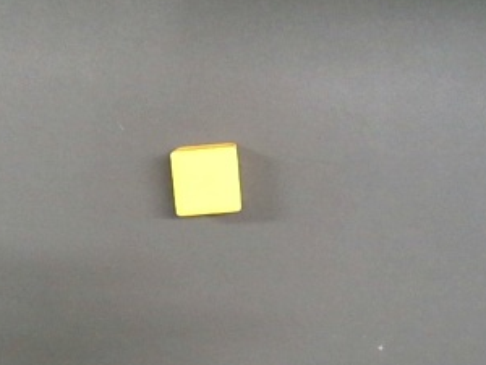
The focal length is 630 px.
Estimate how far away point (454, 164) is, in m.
0.514
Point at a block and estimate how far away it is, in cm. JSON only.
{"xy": [204, 171], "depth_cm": 47.3}
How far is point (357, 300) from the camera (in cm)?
53.5
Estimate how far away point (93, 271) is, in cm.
54.2
